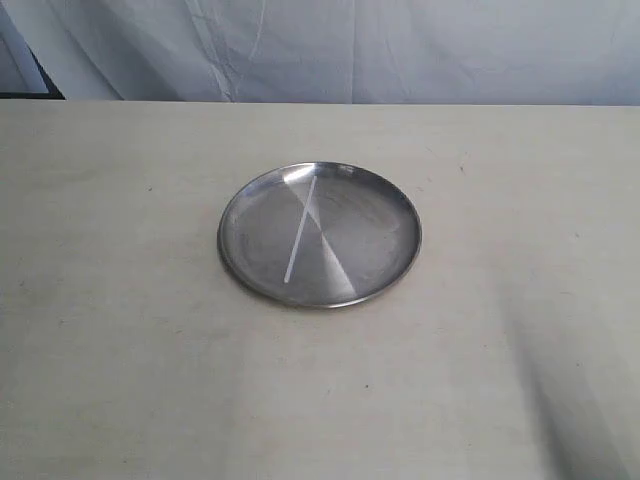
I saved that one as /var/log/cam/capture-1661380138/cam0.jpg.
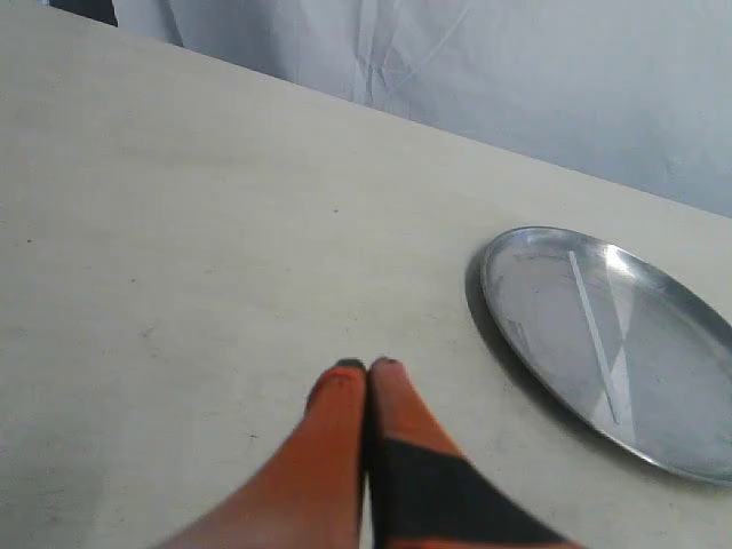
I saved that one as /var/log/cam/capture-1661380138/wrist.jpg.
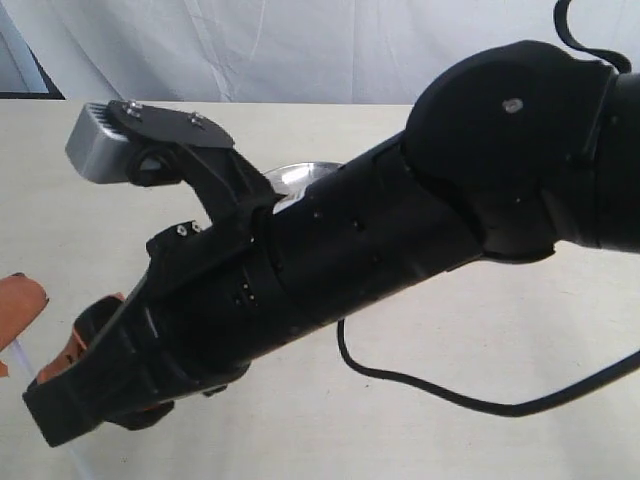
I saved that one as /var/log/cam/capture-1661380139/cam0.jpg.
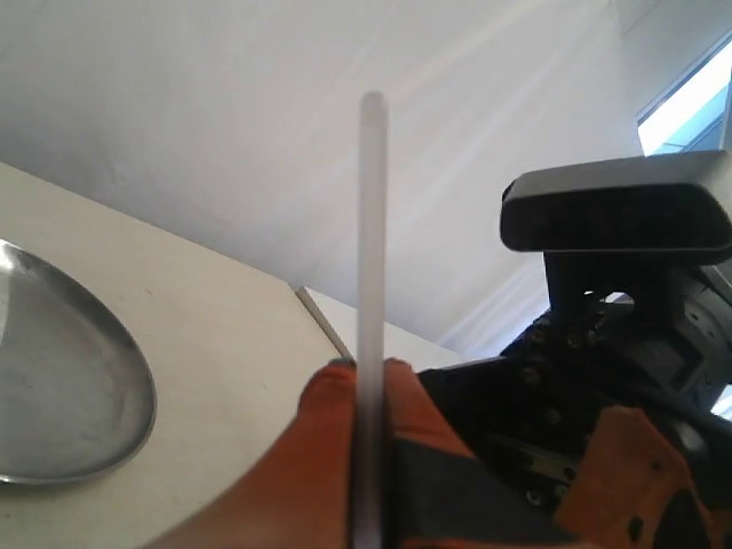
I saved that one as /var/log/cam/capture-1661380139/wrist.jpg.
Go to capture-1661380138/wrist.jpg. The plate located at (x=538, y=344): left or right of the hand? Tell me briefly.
Easy: right.
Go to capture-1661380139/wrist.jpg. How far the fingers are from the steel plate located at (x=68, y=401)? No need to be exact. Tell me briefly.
Approximately 423 mm.
